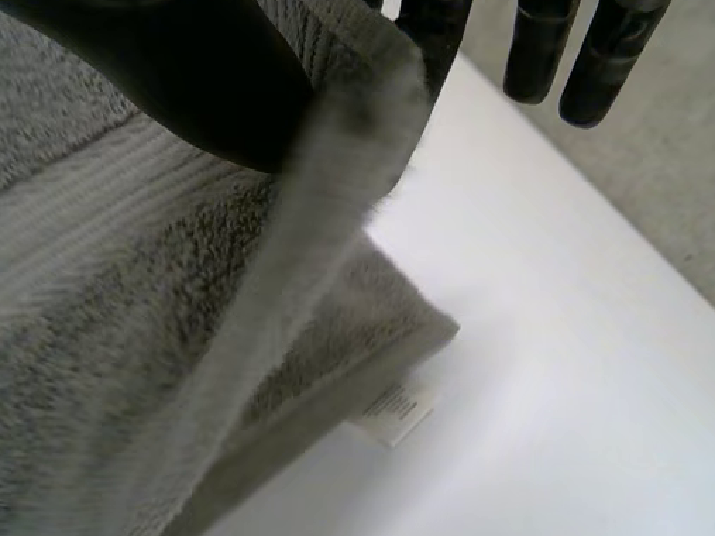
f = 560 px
What depth does the camera see pixel (639, 453) at? In m, please.

roughly 0.378 meters

Which lies at a shorter distance from the camera: pixel (566, 127) or pixel (423, 155)?

pixel (423, 155)

Who's closer to the camera, pixel (450, 271) or pixel (608, 481)?

pixel (608, 481)

Estimate the distance from the camera to pixel (499, 354). In m, please.

roughly 0.374 meters

how about pixel (519, 388), is it farther than 0.5 meters from the camera
True or false?

false

Estimate how far pixel (450, 271) lies from pixel (423, 155) in the physical scene. In m, please.

roughly 0.132 meters

Distance from pixel (566, 127) to pixel (639, 453)? In m, please.

roughly 0.379 meters

